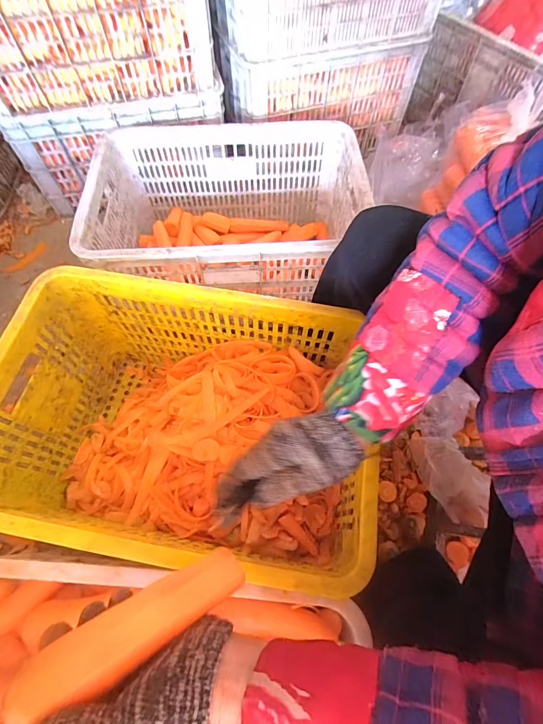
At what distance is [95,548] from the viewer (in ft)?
1.23

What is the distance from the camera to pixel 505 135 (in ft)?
2.30

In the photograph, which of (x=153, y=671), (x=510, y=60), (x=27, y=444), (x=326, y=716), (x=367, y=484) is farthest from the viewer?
(x=510, y=60)

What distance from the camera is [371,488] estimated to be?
1.315ft

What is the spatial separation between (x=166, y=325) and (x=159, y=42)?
57.8 centimetres

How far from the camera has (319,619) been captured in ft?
1.21

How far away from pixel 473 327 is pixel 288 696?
28.4 cm

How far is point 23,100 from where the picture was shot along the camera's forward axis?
0.72 metres

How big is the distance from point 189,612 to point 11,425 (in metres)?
0.43

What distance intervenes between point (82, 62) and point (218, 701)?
1.00m

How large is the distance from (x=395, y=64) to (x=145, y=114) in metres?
0.65

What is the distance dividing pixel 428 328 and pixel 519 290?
7.0 centimetres

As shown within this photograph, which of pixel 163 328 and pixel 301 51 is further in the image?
pixel 301 51

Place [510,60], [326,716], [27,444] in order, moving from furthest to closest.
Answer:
[510,60], [27,444], [326,716]

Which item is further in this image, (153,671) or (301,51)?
(301,51)

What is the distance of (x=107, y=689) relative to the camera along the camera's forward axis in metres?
0.21

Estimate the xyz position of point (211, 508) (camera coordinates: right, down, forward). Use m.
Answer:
(-0.089, 0.219, 0.516)

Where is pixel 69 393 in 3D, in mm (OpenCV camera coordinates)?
(-368, 57, 628)

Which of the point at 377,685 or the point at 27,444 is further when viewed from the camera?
the point at 27,444

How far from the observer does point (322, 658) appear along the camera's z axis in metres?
0.22

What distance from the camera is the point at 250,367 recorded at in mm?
572

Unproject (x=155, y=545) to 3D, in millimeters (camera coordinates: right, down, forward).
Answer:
(-127, 202, 379)

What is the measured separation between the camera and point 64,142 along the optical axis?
80.9 cm
